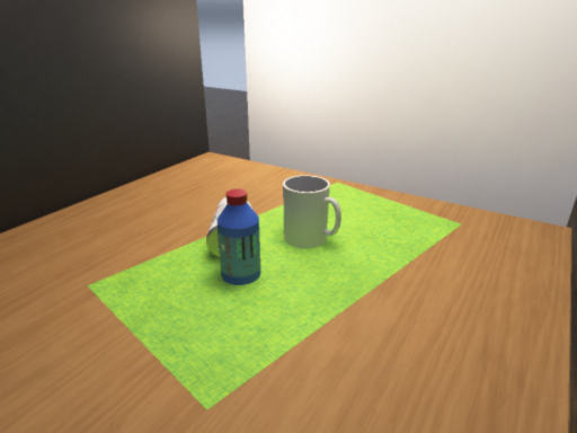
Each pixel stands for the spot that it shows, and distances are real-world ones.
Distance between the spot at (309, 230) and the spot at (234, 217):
6.5in
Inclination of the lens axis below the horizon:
26 deg
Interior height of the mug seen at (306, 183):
4.0in
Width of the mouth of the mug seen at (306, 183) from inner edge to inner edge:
2.9in
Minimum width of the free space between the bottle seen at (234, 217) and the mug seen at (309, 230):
3.3in
